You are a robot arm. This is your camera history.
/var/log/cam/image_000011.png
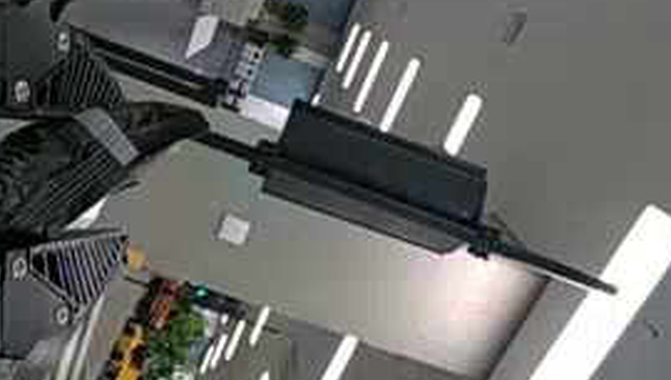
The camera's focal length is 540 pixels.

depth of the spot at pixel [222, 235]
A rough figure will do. 2.5 m.
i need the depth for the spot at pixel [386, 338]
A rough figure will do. 2.7 m.
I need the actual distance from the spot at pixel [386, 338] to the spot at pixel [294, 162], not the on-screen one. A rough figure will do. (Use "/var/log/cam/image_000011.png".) 1.4 m.
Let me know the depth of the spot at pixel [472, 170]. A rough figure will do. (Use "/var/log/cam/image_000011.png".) 1.8 m.
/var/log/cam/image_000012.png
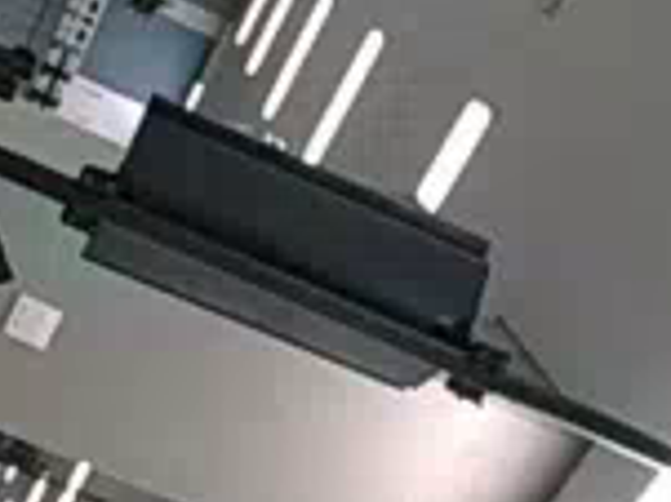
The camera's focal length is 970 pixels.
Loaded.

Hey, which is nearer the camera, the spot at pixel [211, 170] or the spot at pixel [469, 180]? The spot at pixel [211, 170].
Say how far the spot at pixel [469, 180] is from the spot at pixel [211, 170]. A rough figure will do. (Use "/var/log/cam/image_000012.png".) 2.7 m.
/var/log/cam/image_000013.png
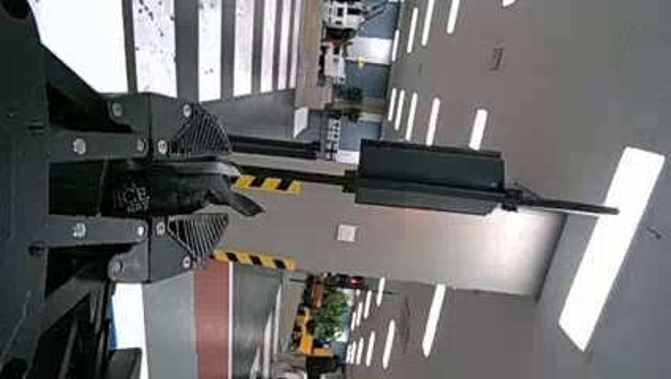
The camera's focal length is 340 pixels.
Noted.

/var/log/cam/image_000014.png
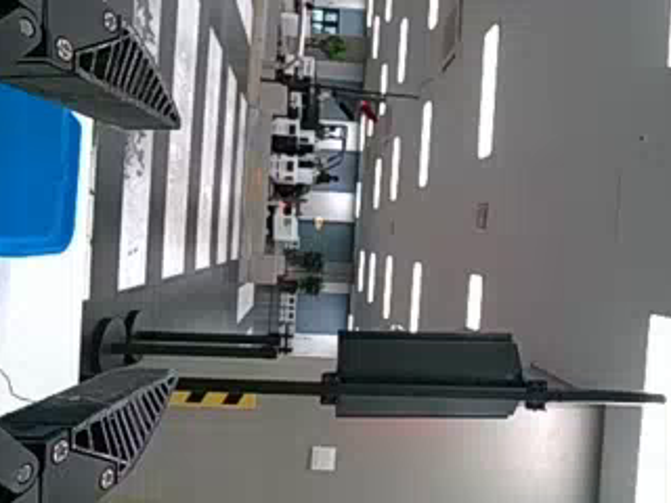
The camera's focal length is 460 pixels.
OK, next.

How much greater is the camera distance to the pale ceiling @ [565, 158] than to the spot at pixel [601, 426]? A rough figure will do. 0.5 m.
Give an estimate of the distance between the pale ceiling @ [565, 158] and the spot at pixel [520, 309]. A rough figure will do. 1.2 m.
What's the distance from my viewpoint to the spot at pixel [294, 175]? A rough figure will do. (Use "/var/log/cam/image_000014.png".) 9.5 m.
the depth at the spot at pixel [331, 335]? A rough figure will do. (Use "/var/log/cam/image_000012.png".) 1.8 m.
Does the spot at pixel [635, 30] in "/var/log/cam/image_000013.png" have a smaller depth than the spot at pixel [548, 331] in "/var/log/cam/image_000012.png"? Yep.
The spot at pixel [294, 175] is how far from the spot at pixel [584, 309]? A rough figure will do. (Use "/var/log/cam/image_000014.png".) 7.4 m.
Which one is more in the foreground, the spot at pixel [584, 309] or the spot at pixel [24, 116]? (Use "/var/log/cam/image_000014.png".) The spot at pixel [24, 116].
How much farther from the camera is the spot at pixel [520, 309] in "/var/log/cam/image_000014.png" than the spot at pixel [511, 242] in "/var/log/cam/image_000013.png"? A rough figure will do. 1.0 m.
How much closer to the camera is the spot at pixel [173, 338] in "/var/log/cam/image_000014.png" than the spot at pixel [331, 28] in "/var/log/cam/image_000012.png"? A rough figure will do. 5.3 m.
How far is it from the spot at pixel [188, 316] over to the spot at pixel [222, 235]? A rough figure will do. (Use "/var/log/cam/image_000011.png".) 7.3 m.
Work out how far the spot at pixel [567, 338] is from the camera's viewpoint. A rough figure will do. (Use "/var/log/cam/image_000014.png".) 2.8 m.
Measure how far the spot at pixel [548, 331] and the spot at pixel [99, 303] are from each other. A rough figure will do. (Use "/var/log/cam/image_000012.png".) 1.5 m.
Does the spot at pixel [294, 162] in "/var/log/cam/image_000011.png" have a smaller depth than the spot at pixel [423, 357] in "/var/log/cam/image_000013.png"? Yep.
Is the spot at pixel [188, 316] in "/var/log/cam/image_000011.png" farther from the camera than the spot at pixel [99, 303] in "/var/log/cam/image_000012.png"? Yep.
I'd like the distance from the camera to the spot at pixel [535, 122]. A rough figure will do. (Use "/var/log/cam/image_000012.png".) 3.9 m.
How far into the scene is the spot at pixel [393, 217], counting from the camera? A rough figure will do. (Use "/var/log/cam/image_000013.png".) 2.4 m.
